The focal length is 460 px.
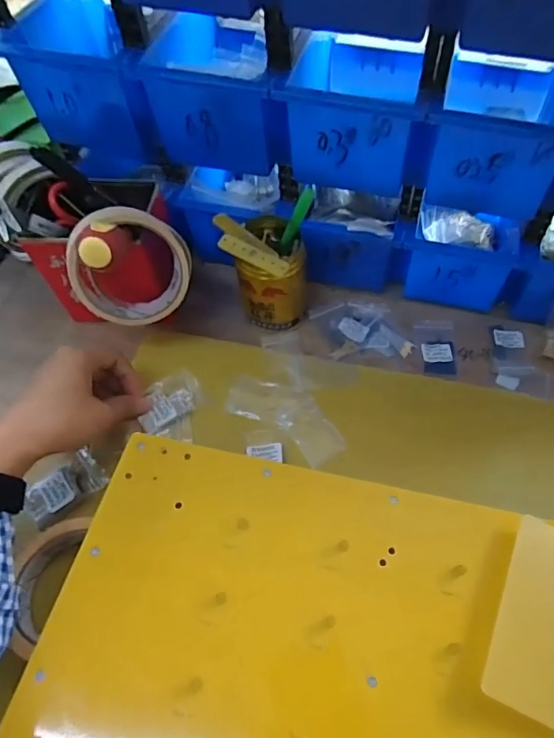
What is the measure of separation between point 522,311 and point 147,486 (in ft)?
1.271

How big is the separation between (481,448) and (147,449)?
280 mm

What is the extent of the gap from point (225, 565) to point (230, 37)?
1.603 ft

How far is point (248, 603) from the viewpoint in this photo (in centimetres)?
28.2

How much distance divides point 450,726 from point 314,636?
0.093m

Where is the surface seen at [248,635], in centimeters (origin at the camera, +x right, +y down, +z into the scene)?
(-1.6, 16.7, 27.3)

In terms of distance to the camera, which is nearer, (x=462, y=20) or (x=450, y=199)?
(x=462, y=20)

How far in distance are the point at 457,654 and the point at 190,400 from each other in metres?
0.287

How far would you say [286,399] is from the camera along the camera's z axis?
1.385ft

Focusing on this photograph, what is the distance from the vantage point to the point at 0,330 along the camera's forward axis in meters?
0.511

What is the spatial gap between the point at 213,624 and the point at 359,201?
15.77 inches

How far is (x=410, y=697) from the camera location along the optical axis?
0.812 ft

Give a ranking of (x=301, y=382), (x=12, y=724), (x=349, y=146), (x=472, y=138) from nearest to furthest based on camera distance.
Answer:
(x=12, y=724)
(x=472, y=138)
(x=349, y=146)
(x=301, y=382)

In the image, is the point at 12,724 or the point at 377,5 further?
the point at 377,5

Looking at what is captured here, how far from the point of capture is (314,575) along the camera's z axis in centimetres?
29.0

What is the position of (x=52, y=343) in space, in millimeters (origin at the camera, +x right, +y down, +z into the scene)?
(-213, -19, 489)

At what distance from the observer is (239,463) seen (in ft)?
1.109

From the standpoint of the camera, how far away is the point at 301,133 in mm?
388

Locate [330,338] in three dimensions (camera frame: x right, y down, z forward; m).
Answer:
(0.057, -0.026, 0.464)

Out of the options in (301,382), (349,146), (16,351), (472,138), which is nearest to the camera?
(472,138)

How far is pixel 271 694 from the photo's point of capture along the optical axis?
0.255 m

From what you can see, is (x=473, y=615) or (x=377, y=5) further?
(x=377, y=5)

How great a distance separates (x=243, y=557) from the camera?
29.7 centimetres
